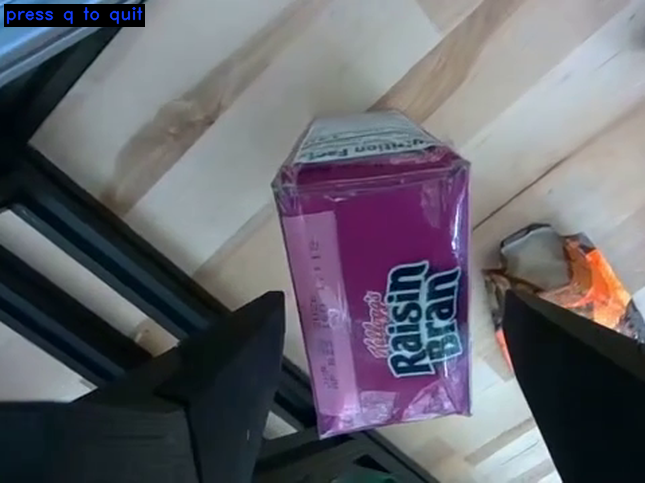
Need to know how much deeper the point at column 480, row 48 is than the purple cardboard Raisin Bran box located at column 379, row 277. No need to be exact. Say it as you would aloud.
ten centimetres

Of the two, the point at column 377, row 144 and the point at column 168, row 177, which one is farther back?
the point at column 168, row 177

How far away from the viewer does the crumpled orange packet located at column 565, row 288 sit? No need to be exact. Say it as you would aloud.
nineteen centimetres

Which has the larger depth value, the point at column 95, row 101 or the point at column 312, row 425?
the point at column 312, row 425

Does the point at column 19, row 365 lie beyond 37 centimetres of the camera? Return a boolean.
false

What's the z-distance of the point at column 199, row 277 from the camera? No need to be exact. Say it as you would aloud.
twenty-four centimetres

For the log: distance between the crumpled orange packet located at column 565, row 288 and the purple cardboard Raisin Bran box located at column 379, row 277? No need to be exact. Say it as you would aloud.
fourteen centimetres

